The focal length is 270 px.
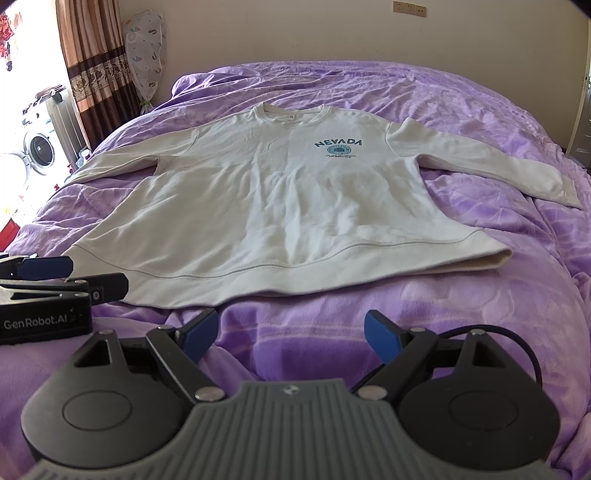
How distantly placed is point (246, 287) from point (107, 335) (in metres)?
0.149

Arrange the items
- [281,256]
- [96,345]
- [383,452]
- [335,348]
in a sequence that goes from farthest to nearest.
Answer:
[281,256] → [335,348] → [96,345] → [383,452]

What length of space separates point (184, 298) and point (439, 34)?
90.03 inches

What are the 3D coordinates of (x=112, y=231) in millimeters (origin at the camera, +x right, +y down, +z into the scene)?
(-233, -22, 307)

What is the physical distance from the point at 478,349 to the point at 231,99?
0.839 m

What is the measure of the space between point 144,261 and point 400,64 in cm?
133.5

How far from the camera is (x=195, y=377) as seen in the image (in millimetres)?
62

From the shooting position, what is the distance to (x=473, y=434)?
3.7 centimetres

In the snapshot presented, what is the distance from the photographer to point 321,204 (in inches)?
14.55

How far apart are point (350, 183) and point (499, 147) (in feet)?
1.490

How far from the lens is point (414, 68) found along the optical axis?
38.71 inches

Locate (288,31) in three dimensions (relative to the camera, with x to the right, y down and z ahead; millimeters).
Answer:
(-20, -1544, 1534)

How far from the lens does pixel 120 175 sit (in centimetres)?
48.2

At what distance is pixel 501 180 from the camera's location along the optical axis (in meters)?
0.404

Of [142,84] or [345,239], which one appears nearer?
[345,239]

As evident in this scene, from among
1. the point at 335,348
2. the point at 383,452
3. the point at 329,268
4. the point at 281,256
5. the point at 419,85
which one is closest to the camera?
the point at 383,452

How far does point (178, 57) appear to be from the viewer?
1.657 meters

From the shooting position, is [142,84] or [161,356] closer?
[161,356]

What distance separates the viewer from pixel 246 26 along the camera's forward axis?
1.510 m

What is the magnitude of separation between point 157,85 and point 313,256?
7.444ft

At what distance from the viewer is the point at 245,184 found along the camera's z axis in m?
0.436

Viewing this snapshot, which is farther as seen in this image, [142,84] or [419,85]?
[142,84]

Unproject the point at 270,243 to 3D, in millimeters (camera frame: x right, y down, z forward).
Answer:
(-24, -6, 308)
